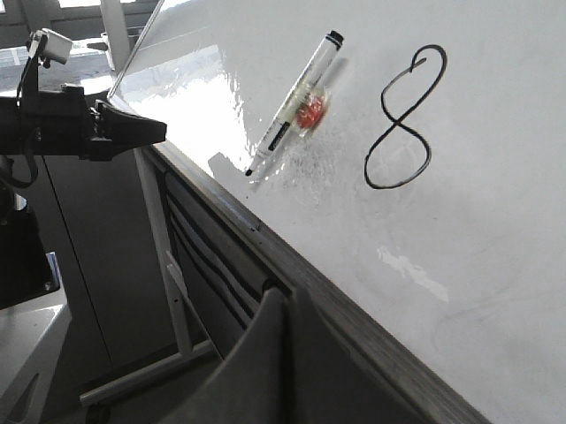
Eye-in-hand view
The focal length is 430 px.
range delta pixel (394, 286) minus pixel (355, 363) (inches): 7.1
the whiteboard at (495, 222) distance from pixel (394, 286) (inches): 2.6
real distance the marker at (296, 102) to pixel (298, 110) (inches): 0.3
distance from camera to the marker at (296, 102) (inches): 14.2
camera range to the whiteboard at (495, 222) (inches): 8.9
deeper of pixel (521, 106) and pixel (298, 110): pixel (298, 110)
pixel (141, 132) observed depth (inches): 18.0
